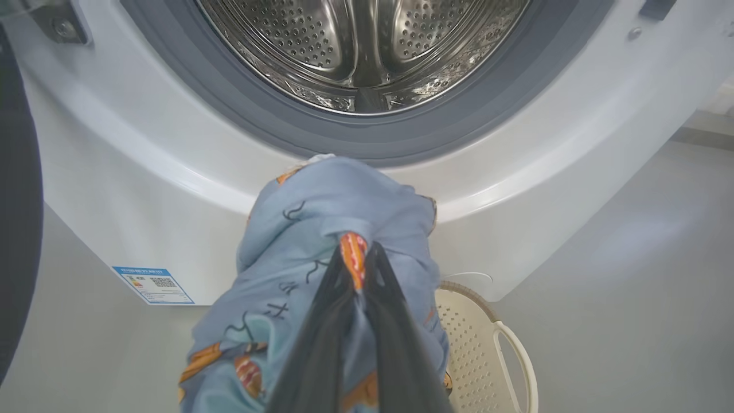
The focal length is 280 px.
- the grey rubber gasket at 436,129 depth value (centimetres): 25.1
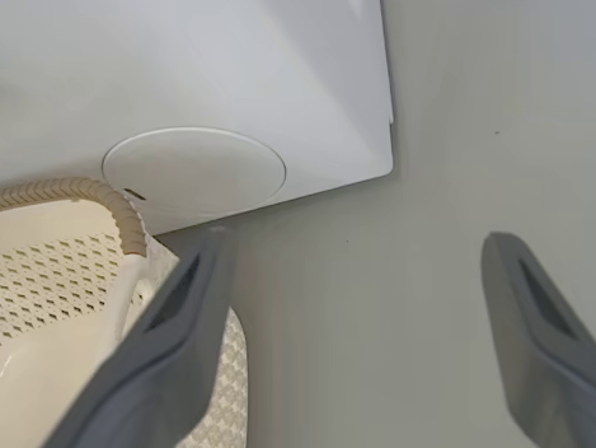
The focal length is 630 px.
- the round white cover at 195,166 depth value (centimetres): 37.9
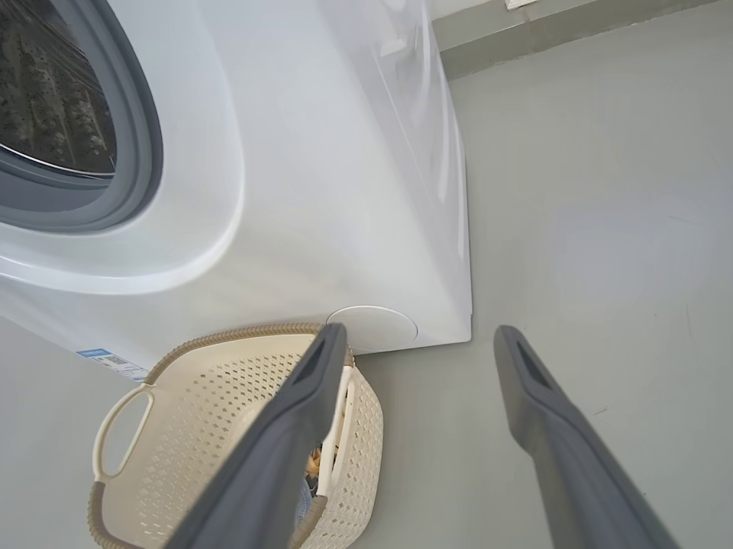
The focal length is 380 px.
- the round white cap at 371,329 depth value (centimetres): 45.3
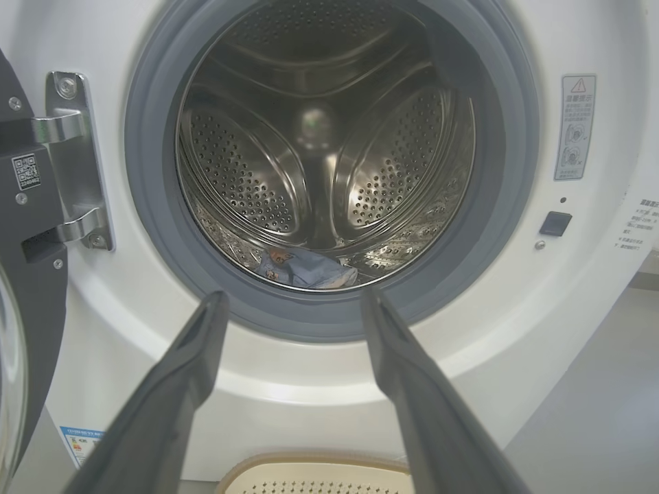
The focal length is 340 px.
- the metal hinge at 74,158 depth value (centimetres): 23.4
